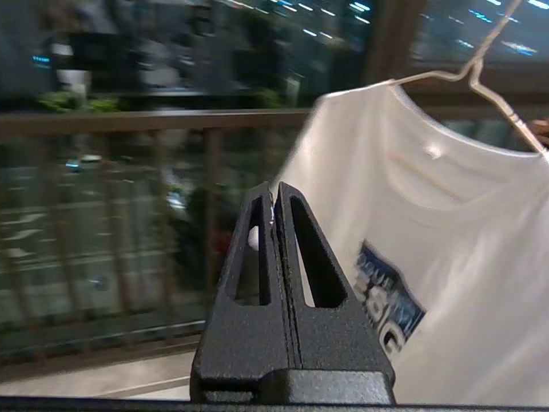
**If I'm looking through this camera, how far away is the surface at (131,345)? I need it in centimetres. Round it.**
Somewhere near 113 cm.

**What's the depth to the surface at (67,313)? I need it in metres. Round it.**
It's 1.01 m away.

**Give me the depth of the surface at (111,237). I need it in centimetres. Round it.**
The camera is 94 cm from the surface at (111,237).

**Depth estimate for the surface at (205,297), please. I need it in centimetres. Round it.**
Approximately 115 cm.

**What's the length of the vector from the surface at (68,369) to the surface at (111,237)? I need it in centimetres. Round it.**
About 49 cm, straight-line.

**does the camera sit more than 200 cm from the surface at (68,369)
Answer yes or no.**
No.

